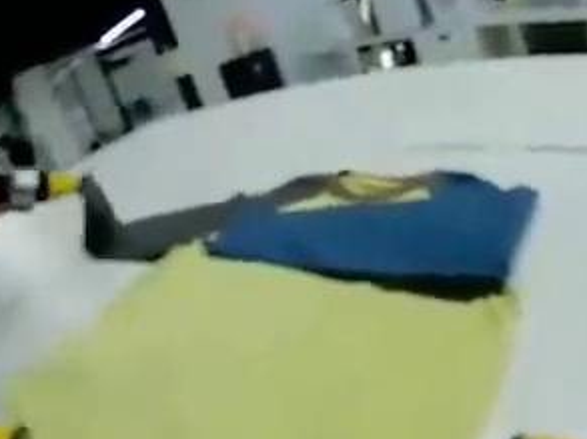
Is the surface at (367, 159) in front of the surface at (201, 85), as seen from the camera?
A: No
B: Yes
B
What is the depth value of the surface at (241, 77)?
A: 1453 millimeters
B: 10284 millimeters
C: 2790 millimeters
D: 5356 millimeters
C
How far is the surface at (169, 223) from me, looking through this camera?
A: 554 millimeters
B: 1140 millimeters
A
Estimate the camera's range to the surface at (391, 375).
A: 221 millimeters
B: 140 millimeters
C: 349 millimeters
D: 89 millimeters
A
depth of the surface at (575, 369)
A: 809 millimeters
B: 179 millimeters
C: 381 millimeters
B
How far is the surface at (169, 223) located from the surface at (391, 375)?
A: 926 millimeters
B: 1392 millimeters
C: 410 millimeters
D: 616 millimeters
C
